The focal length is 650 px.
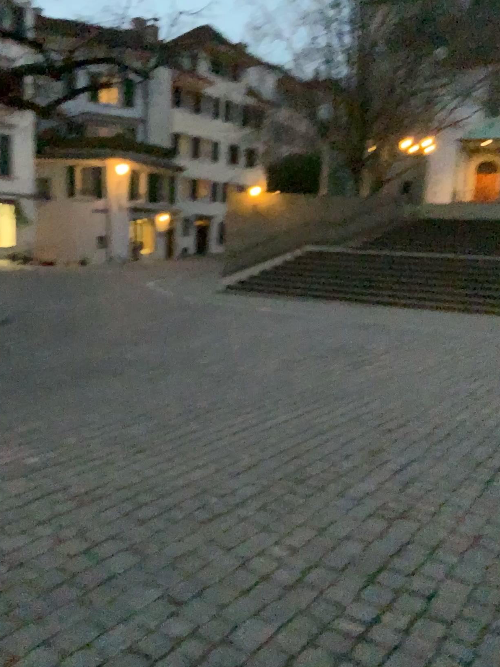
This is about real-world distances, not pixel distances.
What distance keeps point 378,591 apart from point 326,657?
0.52m

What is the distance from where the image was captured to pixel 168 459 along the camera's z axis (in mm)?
4159

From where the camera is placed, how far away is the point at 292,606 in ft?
8.06

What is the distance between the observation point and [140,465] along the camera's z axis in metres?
4.01

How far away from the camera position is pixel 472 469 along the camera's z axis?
4.21 metres

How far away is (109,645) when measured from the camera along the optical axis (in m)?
2.15

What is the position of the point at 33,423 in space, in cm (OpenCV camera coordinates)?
(-161, 67, 481)

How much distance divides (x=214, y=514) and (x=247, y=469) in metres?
0.76

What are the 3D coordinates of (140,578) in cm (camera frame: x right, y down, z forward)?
(-44, 100, 261)

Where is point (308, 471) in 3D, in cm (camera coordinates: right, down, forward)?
(36, 86, 402)

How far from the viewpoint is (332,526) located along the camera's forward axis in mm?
3213

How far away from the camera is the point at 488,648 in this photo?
2.24 meters

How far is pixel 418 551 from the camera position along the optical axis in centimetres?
298

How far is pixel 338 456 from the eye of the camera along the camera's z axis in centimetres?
436

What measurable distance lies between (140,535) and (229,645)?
94cm

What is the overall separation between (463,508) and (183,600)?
177 cm
